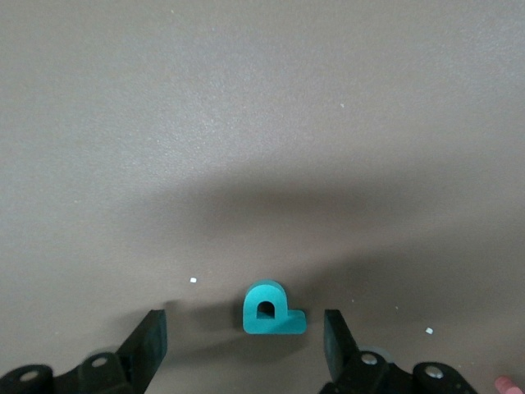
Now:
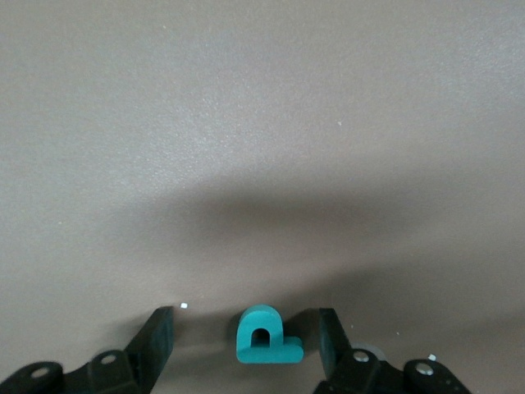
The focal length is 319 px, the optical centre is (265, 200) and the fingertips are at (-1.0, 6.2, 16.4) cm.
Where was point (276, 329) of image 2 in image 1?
[281, 302]
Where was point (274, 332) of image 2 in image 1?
[278, 305]
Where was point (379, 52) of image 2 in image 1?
[381, 35]
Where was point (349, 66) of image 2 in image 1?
[351, 50]
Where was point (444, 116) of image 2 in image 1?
[444, 97]
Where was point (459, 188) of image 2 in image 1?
[459, 168]
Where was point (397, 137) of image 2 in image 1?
[398, 118]
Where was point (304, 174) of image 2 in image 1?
[308, 154]
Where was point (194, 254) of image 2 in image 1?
[200, 244]
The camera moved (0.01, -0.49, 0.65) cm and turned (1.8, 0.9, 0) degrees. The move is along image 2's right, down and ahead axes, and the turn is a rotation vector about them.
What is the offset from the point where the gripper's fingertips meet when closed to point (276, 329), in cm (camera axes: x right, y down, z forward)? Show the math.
In image 1: (281, 302)
Lens distortion: small
Without the rotation = (281, 302) rotated by (-1.8, -0.9, 0) degrees = (276, 313)
Shift in y = 313 - 329 = -16 px
Pixels from centre = 313 - 200 = 113 px
Depth = (focal length * move down - pixels from centre * move ahead) / shift = (319 * (-0.49) - 113 * 0.65) / (-16) = (-156.31 - 73.45) / (-16) = -229.76 / (-16) = 14.4 cm
Right of the camera = (x - centre x) * depth / focal length = (276 - 265) * 14.4 / 319 = 0.5 cm
Down from the camera = (y - centre y) * depth / focal length = (329 - 200) * 14.4 / 319 = 5.8 cm
From the fingertips = (right, down, depth) - fingertips = (0.5, 5.8, 14.4) - (-1.0, 6.2, 16.4) = (1.5, -0.4, -2.0) cm
Between the fingers? yes
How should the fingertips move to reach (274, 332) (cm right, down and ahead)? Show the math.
In image 1: (278, 305)
Lens distortion: small
Without the rotation = (278, 305) rotated by (-1.8, -0.9, 0) degrees = (273, 316)
Shift in y = 316 - 332 = -16 px
Pixels from centre = 316 - 200 = 116 px
Depth = (focal length * move down - pixels from centre * move ahead) / shift = (319 * (-0.49) - 116 * 0.65) / (-16) = (-156.31 - 75.4) / (-16) = -231.71 / (-16) = 14.5 cm
Right of the camera = (x - centre x) * depth / focal length = (274 - 265) * 14.5 / 319 = 0.4 cm
Down from the camera = (y - centre y) * depth / focal length = (332 - 200) * 14.5 / 319 = 6.0 cm
From the fingertips = (right, down, depth) - fingertips = (0.4, 6.0, 14.5) - (-1.0, 6.2, 16.4) = (1.4, -0.2, -1.9) cm
Between the fingers? yes
